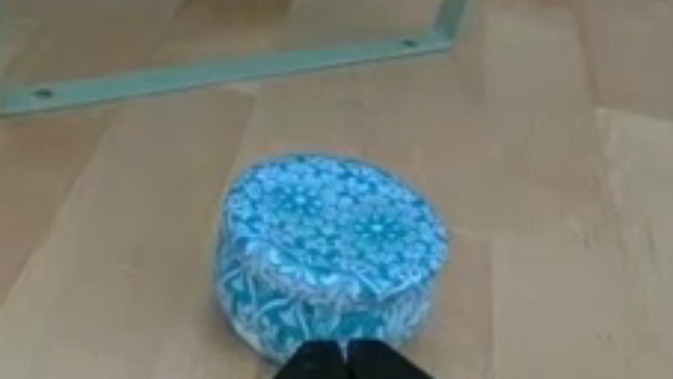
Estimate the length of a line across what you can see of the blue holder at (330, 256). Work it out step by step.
Physical size ≈ 6.1 cm
Edge pixels: (217, 259), (446, 259)
Apparent size = 446 - 217 = 229 px
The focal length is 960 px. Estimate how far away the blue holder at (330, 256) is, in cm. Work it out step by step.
Depth = focal length * physical size / apparent size = 960 * 6.1 / 229 = 25.6 cm
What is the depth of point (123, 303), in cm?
27.9
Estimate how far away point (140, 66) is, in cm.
38.8
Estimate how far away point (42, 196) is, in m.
0.312
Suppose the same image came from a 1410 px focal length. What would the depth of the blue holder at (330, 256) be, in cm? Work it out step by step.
Depth = focal length * physical size / apparent size = 1410 * 6.1 / 229 = 37.6 cm
